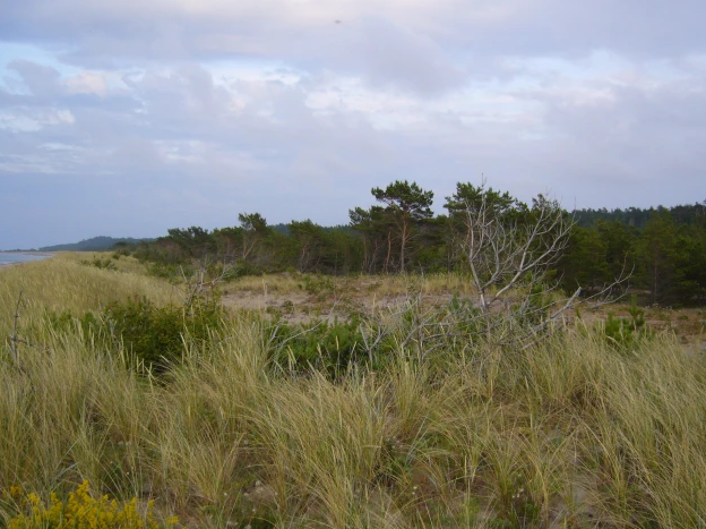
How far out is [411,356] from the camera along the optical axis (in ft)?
14.5

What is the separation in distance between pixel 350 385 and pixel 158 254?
4278 cm

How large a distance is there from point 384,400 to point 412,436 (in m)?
0.57

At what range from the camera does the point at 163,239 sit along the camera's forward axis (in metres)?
48.1

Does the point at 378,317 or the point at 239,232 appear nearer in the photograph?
the point at 378,317

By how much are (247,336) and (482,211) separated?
2.57 m

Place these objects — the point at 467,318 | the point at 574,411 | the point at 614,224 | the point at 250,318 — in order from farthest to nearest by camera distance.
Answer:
the point at 614,224 → the point at 250,318 → the point at 467,318 → the point at 574,411

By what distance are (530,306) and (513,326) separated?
0.96 metres

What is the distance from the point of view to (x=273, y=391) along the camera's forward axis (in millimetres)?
3662

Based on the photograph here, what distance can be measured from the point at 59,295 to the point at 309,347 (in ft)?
22.2

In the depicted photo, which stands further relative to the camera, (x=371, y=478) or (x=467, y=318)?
(x=467, y=318)

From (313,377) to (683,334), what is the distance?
282 inches

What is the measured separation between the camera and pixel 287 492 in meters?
2.69

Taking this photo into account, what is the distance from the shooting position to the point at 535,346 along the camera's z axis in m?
4.76

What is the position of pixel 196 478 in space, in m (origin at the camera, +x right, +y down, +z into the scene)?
(-0.79, 1.09, 2.68)

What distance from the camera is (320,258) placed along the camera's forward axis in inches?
1467

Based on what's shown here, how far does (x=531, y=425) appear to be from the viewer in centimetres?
328

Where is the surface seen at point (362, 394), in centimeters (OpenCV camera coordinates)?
(6, 81, 324)

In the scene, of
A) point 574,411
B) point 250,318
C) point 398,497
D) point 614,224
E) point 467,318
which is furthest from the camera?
point 614,224

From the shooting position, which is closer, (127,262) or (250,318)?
(250,318)

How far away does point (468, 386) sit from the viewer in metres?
3.98

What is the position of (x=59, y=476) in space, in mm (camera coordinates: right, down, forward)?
(-1503, 1086, 2736)

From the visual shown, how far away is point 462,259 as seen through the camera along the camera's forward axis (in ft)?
47.7
